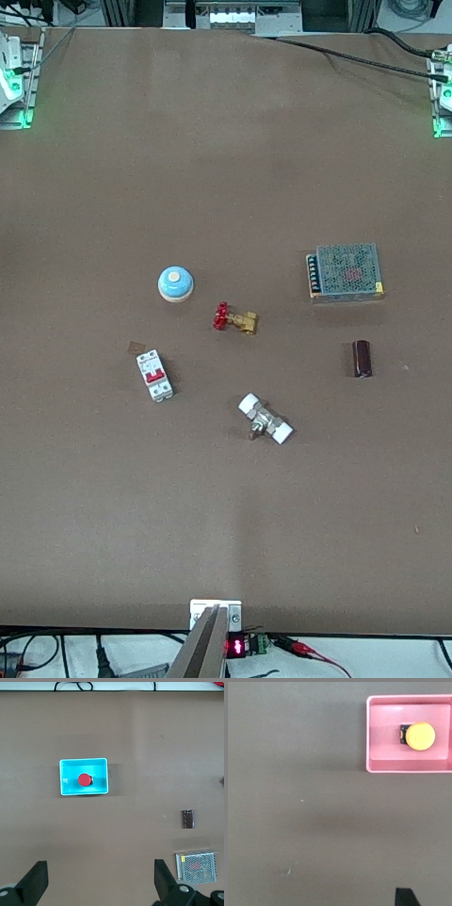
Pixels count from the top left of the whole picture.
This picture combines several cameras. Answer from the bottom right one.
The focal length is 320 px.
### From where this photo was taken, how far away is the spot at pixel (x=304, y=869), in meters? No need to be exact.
About 0.59 m.

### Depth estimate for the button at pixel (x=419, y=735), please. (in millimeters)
About 445 mm.

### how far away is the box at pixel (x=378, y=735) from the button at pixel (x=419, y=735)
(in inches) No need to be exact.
About 4 in.

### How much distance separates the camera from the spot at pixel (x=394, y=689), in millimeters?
About 511 mm.

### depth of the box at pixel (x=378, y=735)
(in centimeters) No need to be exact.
About 53 cm.

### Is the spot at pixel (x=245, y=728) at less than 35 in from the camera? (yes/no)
Yes.

